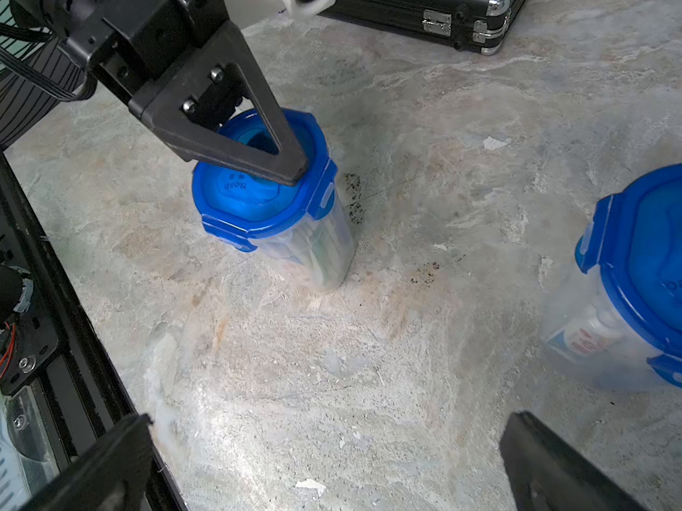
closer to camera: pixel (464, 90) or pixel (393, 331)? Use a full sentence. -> In this photo, of pixel (464, 90) and pixel (393, 331), the one closer to the camera is pixel (393, 331).
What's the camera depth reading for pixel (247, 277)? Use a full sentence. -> The camera sees pixel (247, 277) at a depth of 35.7cm.
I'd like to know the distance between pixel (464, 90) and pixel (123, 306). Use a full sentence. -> Between pixel (464, 90) and pixel (123, 306), the distance is 42.3cm.
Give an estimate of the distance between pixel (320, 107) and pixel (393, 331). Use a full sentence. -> The segment joining pixel (320, 107) and pixel (393, 331) has a length of 25.9cm.
